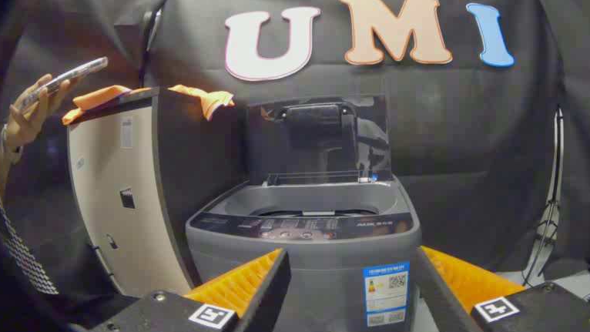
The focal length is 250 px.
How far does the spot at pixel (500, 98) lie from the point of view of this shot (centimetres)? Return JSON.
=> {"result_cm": 55.4}
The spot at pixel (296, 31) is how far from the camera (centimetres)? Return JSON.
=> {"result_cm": 65.9}
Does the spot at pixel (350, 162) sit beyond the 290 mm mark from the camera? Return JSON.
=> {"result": true}
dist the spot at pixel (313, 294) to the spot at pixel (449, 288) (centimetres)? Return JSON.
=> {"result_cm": 22.5}
